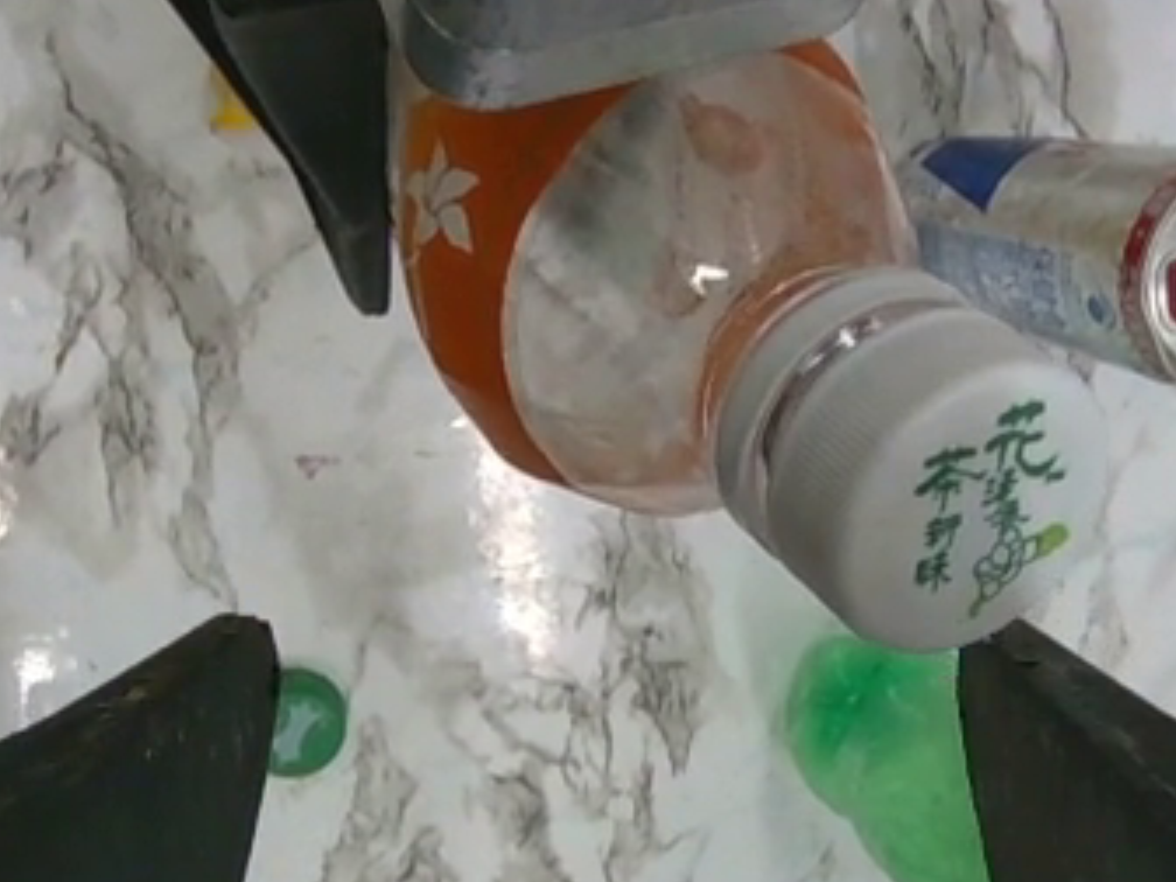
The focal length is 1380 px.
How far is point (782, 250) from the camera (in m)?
0.14
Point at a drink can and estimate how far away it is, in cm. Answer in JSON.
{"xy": [1167, 260], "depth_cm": 29.2}
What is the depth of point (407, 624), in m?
0.40
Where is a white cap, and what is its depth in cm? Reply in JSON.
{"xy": [918, 460], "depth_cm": 11.2}
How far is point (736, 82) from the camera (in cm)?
14.2
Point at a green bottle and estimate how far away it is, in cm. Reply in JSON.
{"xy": [873, 729], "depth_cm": 40.0}
